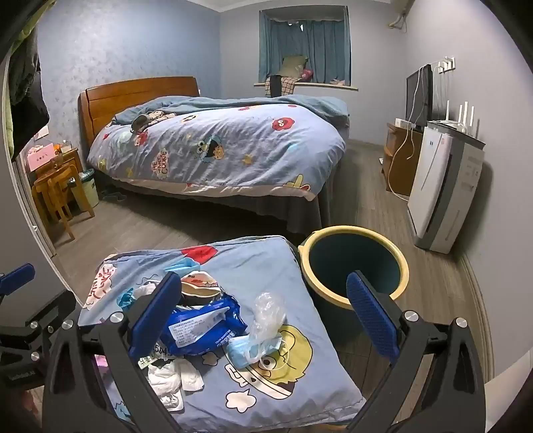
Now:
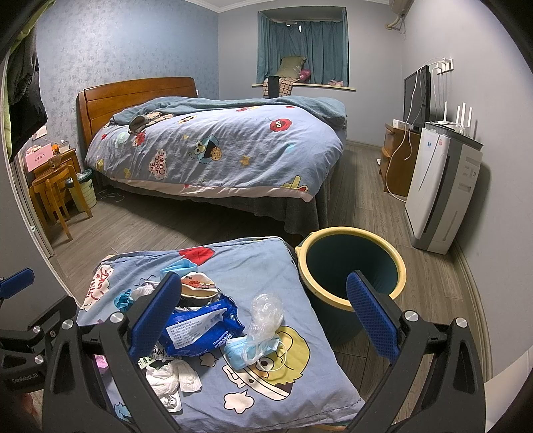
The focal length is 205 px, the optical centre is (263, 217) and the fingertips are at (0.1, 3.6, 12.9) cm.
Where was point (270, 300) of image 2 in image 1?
[272, 299]
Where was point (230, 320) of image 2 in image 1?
[232, 319]
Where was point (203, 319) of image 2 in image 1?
[205, 318]
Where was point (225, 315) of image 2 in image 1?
[227, 314]
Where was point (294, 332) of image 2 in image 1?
[297, 331]
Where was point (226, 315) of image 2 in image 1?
[228, 314]
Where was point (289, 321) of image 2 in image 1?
[291, 320]
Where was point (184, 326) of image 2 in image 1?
[187, 325]
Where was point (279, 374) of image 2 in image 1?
[282, 373]
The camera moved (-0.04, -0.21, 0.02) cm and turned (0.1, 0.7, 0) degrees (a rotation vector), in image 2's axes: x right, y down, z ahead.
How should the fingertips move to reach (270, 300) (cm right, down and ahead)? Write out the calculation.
Same point in image 1: (272, 299)
Lens distortion: small
Corrected for the turn = (272, 299) rotated by (-0.1, -0.7, 0) degrees = (269, 299)
Shift in x = 269 - 270 = -1 px, too small to triangulate
Estimated depth ≈ 30.2 cm
Right of the camera ≈ 1.0 cm
Down from the camera ≈ 13.0 cm
Offset = (right, down, depth) - fingertips = (1.0, 13.0, 30.2) - (0.1, 3.6, 12.9) = (0.9, 9.4, 17.3) cm
Between the fingers? no
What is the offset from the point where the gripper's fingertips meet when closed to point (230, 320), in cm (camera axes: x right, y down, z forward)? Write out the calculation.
Same point in image 1: (232, 319)
Lens distortion: too large to triangulate
Estimated depth ≈ 31.0 cm
Right of the camera ≈ -5.6 cm
Down from the camera ≈ 17.2 cm
Offset = (right, down, depth) - fingertips = (-5.6, 17.2, 31.0) - (0.1, 3.6, 12.9) = (-5.7, 13.6, 18.1) cm
Between the fingers? no
